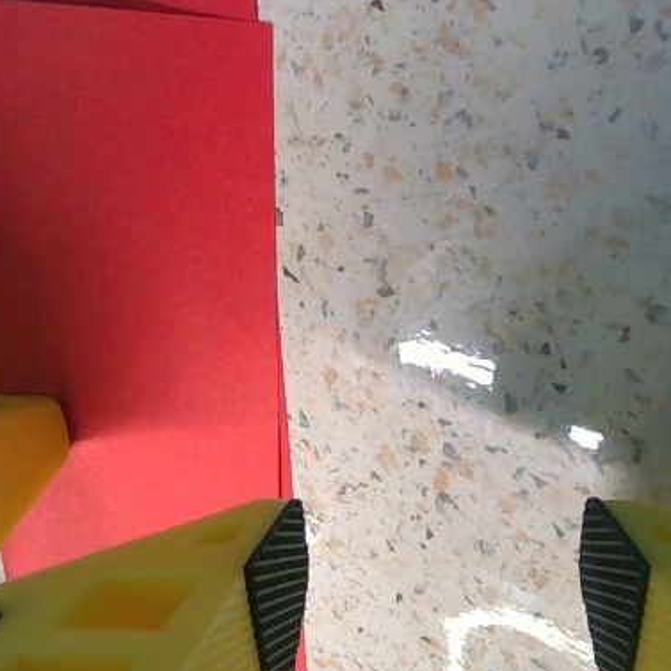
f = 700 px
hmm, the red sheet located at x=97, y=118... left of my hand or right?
Left.
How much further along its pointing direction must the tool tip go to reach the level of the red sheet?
About 2.4 inches.
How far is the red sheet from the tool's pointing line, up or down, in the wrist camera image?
Up by 1.6 inches.
